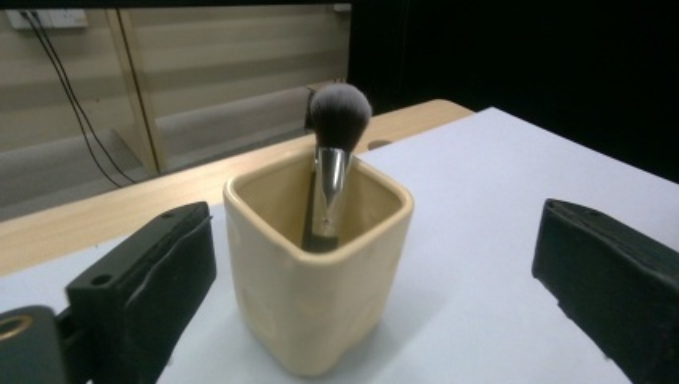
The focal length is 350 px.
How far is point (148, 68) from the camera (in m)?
1.204
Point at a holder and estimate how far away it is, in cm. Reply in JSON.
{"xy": [316, 264], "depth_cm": 14.4}
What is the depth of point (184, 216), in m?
0.082
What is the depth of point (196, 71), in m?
1.321
